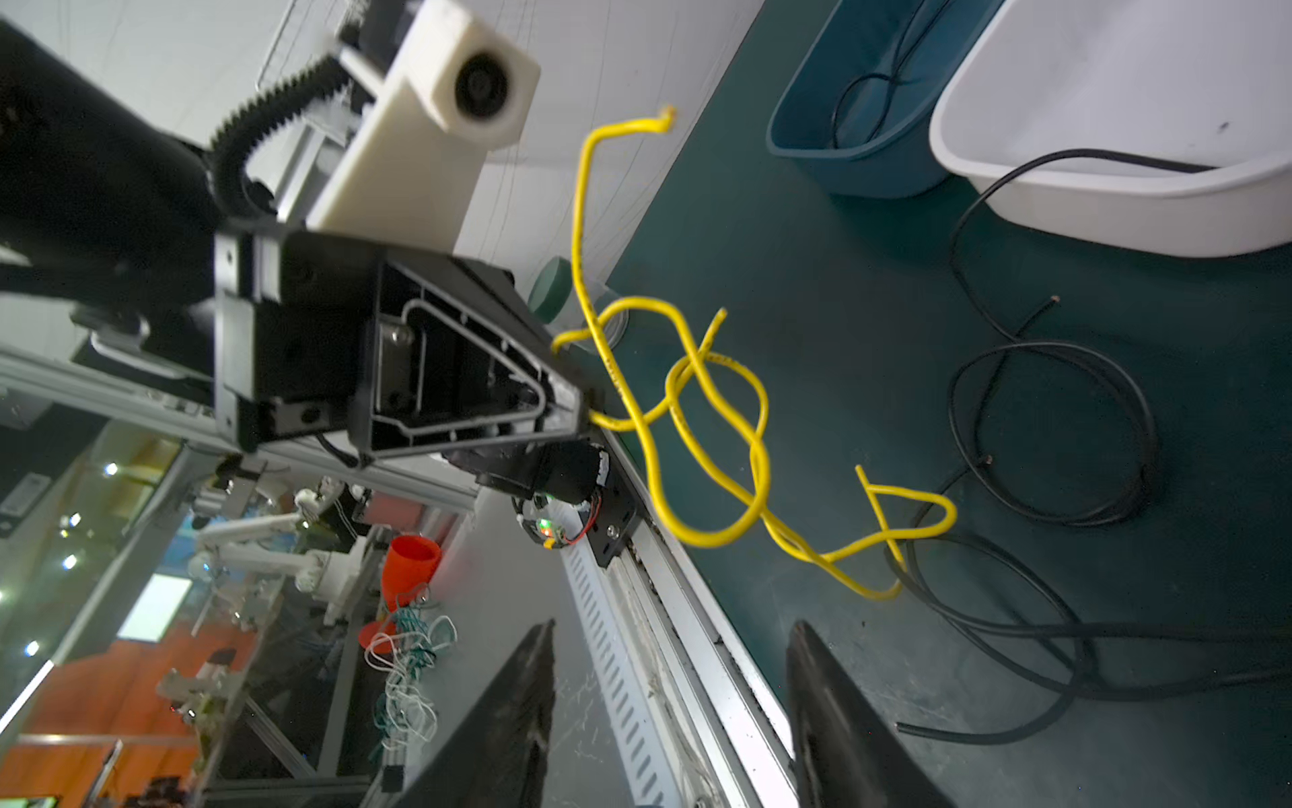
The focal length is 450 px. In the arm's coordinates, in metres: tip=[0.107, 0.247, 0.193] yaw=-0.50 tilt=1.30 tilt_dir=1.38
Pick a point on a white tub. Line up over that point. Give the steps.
White tub: at (1146, 77)
Where the gripper would land: (986, 717)
Error right in the picture: about 0.186 m
Error up in the picture: about 0.245 m
Picture right, in the arm's axes = (cos(yaw), sin(yaw)) = (cos(-0.50), sin(-0.50)) = (0.878, -0.479)
Picture up, in the arm's axes = (-sin(yaw), cos(yaw)) = (0.479, 0.878)
Move = error right * picture right + error up * picture up = 0.186 * (0.878, -0.479) + 0.245 * (0.479, 0.878) = (0.281, 0.126) m
New position = tip + move = (0.107, 0.247) + (0.281, 0.126) = (0.388, 0.373) m
Distance to move = sqrt(0.281^2 + 0.126^2) = 0.308 m
Already lined up (within 0.02 m)? 0.308 >= 0.02, so no
